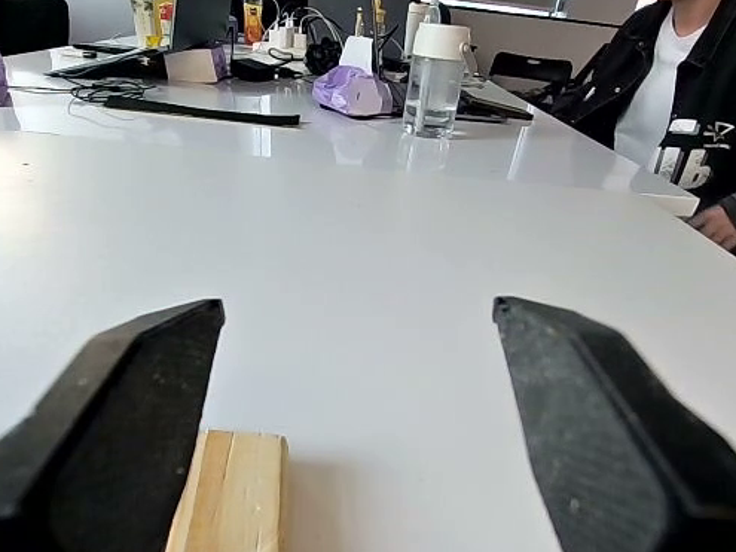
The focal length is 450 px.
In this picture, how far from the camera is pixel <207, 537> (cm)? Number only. 12.7
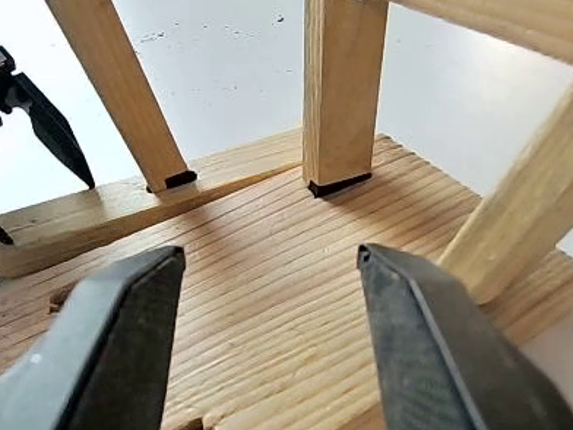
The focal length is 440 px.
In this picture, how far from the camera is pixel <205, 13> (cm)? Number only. 51.4
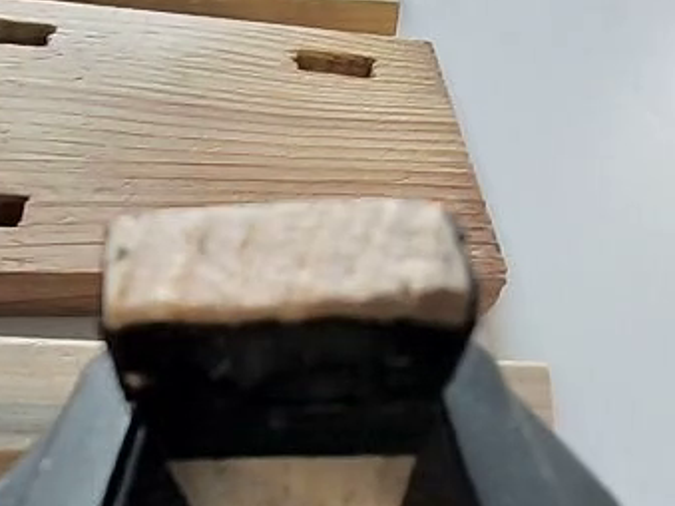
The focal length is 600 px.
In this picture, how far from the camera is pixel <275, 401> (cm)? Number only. 6.4
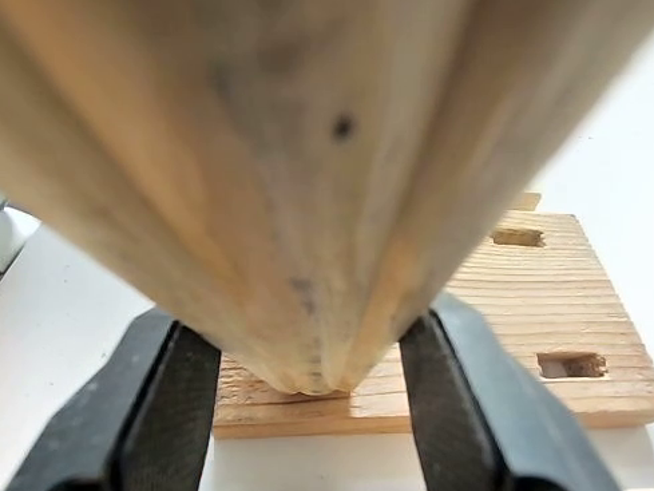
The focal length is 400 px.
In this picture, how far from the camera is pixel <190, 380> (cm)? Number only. 7.2
